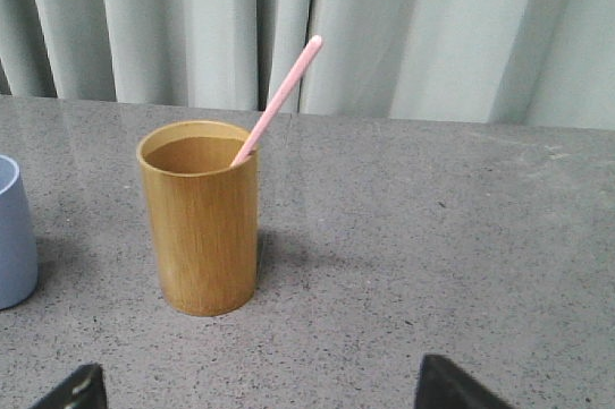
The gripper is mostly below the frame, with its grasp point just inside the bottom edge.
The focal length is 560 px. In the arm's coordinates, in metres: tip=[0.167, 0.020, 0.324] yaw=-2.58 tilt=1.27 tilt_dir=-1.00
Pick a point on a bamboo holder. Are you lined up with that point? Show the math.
Bamboo holder: pixel (201, 216)
Going straight down, the gripper lands: below the image
Error right in the image ≈ -0.048 m
Error up in the image ≈ 0.231 m
Image right, in the arm's axes = (cos(yaw), sin(yaw)) = (cos(-2.58), sin(-2.58)) = (-0.846, -0.533)
Image up, in the arm's axes = (-sin(yaw), cos(yaw)) = (0.533, -0.846)
Move = error right · image right + error up · image up = -0.048 · (-0.846, -0.533) + 0.231 · (0.533, -0.846) = (0.164, -0.170) m
Target = tip + move = (0.167, 0.020) + (0.164, -0.170) = (0.331, -0.150) m
Length of the move = √(0.164² + (-0.170)²) = 0.236 m
Lined up (within 0.02 m)? 0.236 ≥ 0.02, so no
